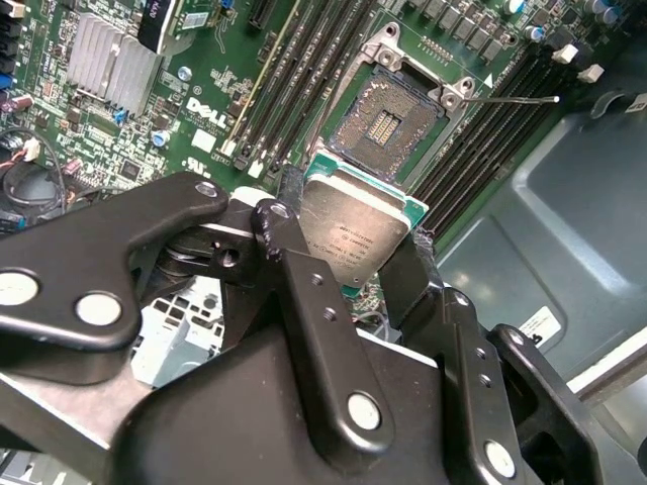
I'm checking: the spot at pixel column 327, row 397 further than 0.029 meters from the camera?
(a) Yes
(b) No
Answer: (a)
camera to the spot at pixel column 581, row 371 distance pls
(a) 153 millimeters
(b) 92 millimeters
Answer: (a)
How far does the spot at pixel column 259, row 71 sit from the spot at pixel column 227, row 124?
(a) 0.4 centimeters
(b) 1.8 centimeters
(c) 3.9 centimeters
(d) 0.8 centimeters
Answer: (c)
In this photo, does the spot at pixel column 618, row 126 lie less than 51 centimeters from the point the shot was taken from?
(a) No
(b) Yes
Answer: (b)
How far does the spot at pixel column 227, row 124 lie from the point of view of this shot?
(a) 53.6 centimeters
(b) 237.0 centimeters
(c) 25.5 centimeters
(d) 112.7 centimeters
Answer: (c)
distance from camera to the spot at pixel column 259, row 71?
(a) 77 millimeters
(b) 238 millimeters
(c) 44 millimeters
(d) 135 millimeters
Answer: (b)
